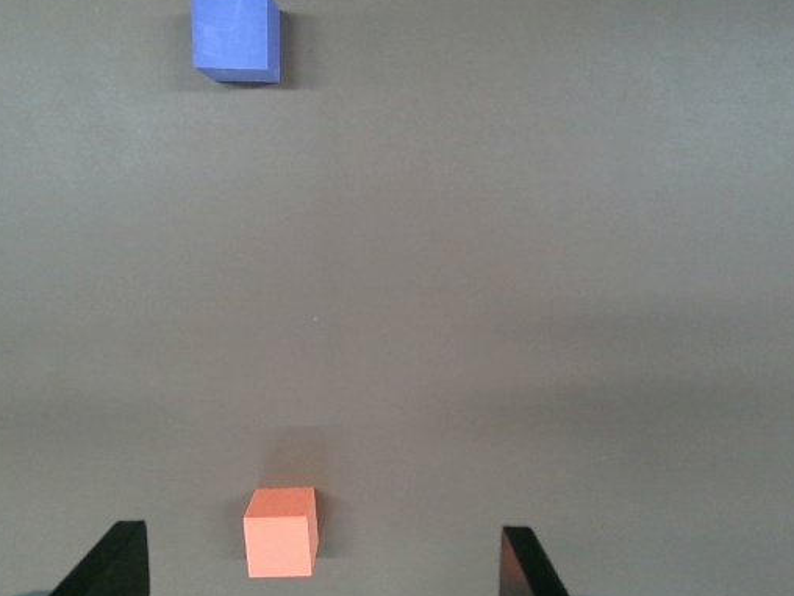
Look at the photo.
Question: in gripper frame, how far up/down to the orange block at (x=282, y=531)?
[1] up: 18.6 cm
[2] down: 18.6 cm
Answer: 2

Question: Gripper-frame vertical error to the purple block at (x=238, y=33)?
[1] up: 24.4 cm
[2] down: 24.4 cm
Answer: 1

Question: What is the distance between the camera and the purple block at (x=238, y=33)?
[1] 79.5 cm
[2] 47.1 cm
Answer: 2

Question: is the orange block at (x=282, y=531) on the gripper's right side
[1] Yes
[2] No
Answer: 2

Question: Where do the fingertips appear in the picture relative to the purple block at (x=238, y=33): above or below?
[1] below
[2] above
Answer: 1

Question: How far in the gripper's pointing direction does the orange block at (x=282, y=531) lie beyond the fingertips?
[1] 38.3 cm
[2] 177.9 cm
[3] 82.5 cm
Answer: 1

